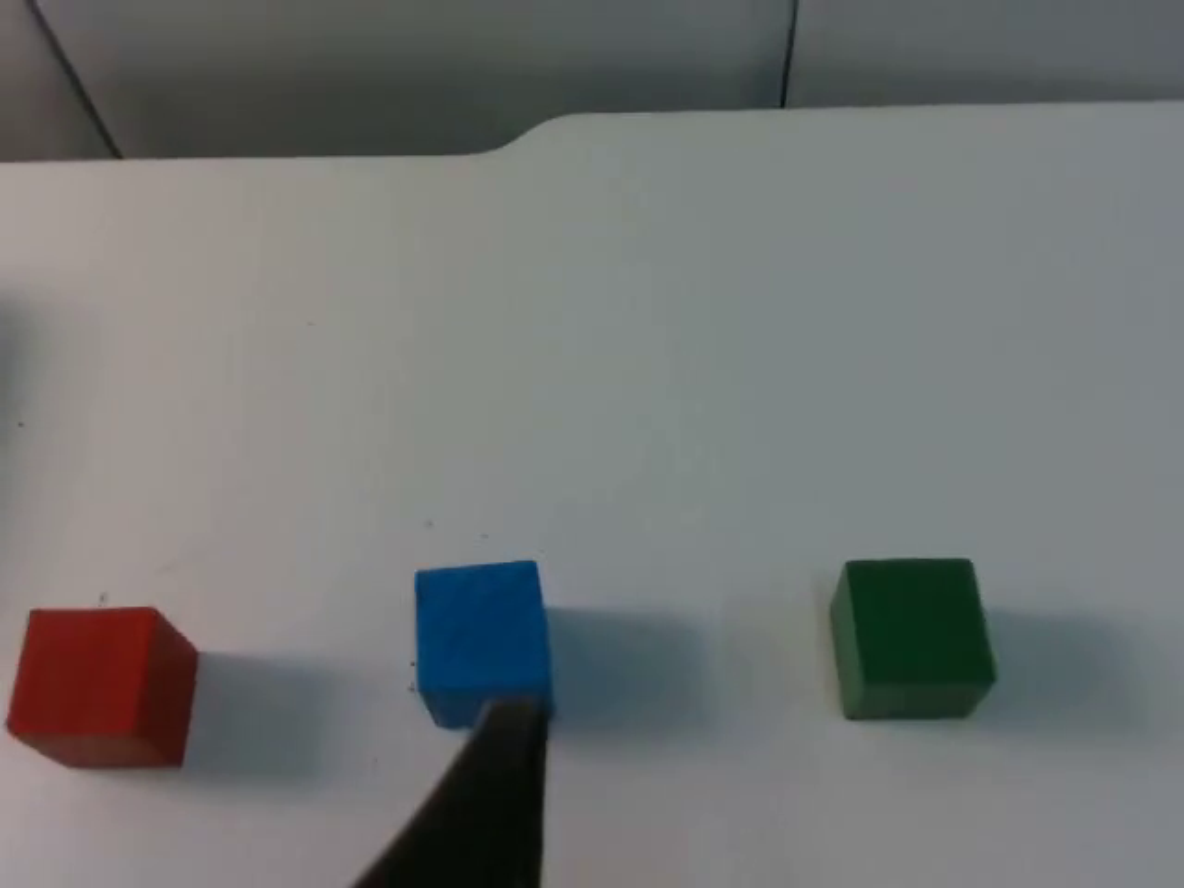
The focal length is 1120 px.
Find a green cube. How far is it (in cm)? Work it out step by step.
Pixel: (914, 657)
Edges: (909, 558), (916, 717)
Apparent span = sqrt((916 - 909)**2 + (717 - 558)**2) = 159 px
Actual span ~ 6.4 cm
Depth = focal length * actual span / apparent span = 1120 * 6.4 / 159 = 45.1 cm
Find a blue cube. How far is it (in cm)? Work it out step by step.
Pixel: (483, 646)
Edges: (418, 651), (545, 639)
Apparent span = sqrt((545 - 418)**2 + (651 - 639)**2) = 128 px
Actual span ~ 4.8 cm
Depth = focal length * actual span / apparent span = 1120 * 4.8 / 128 = 42.0 cm
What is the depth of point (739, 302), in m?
0.57
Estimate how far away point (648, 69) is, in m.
0.65
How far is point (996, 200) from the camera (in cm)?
59.9
